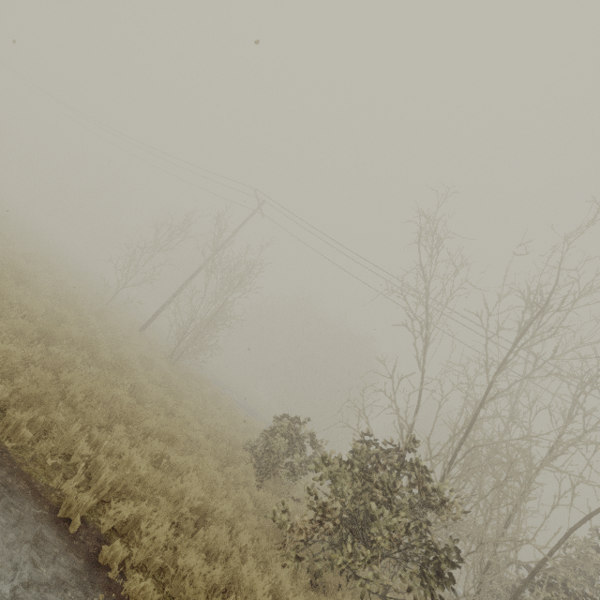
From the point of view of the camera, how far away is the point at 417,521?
631 cm

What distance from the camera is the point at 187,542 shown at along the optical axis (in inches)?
188

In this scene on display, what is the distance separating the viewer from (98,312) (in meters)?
13.6

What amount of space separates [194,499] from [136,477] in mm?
1440

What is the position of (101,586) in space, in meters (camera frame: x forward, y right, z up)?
(3.43, -2.27, -3.27)

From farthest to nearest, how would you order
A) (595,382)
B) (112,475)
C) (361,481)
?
1. (595,382)
2. (361,481)
3. (112,475)

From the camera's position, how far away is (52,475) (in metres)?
4.30

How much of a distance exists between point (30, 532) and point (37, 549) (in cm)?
25

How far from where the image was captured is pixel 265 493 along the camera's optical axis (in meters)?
7.84

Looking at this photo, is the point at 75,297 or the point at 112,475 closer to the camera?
the point at 112,475

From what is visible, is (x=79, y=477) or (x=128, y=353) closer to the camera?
(x=79, y=477)

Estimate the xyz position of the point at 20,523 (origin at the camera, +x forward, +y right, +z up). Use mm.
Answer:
(3439, -3208, -2563)

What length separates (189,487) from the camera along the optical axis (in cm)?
533

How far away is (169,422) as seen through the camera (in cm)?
746

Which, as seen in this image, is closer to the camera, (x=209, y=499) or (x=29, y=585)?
(x=29, y=585)

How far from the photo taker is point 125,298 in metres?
32.0

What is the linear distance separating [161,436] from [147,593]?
142 inches

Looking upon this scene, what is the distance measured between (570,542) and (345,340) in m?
34.5

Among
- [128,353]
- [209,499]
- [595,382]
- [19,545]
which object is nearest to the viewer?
[19,545]

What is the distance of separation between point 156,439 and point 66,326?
4.95m

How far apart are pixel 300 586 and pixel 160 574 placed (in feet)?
10.1
